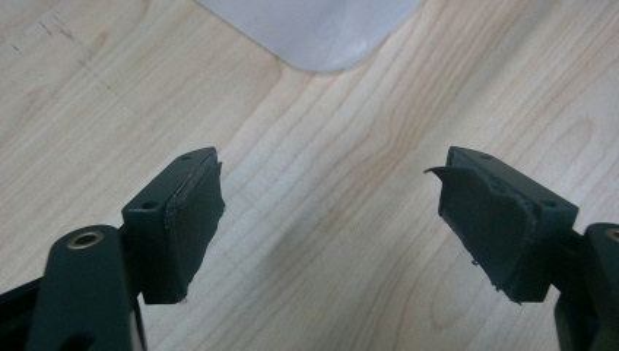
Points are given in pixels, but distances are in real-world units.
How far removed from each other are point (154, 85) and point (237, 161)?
0.068 m

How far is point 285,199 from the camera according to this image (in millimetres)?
136

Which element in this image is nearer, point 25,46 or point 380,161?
point 380,161

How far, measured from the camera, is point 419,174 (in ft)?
0.434

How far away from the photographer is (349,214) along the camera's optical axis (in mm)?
130

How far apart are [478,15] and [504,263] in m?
0.135

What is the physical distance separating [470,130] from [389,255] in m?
0.065

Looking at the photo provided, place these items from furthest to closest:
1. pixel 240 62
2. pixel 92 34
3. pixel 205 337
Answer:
1. pixel 92 34
2. pixel 240 62
3. pixel 205 337

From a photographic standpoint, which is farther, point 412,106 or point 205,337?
point 412,106

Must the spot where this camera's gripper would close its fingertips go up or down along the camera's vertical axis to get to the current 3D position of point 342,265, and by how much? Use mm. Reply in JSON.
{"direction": "down", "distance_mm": 33}

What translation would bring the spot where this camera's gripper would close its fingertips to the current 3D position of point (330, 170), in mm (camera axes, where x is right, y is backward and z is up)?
(-1, -26, 4)

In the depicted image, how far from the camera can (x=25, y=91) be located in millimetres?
177

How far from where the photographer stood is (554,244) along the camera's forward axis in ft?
0.228

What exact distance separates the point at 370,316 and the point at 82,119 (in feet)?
0.559

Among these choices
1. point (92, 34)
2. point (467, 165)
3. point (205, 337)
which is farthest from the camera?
point (92, 34)

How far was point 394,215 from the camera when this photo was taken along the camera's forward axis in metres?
0.128

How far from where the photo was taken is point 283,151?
144 mm

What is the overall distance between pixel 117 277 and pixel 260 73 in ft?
0.410

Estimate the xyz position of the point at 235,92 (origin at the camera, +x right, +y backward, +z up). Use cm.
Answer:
(-3.7, -15.9, 4.1)

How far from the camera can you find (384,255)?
0.123 meters

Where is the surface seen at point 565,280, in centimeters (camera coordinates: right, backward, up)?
(5.6, -6.8, -2.3)

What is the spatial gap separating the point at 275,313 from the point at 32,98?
0.178m

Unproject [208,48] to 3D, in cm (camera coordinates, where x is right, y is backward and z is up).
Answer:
(-5.5, -17.1, 6.9)

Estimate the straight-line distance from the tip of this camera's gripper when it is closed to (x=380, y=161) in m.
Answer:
0.033

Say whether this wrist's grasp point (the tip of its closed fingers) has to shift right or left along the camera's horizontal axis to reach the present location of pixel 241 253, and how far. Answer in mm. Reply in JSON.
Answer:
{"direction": "left", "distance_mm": 38}

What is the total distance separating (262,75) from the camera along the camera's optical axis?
0.527 feet

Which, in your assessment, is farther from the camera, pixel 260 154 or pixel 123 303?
pixel 260 154
